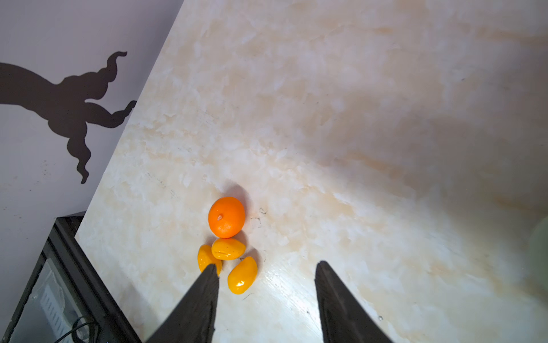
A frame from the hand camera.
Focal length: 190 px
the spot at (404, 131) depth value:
185 millimeters
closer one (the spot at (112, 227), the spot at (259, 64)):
The spot at (259, 64)
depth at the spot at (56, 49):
283 millimeters
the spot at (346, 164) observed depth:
200 millimeters
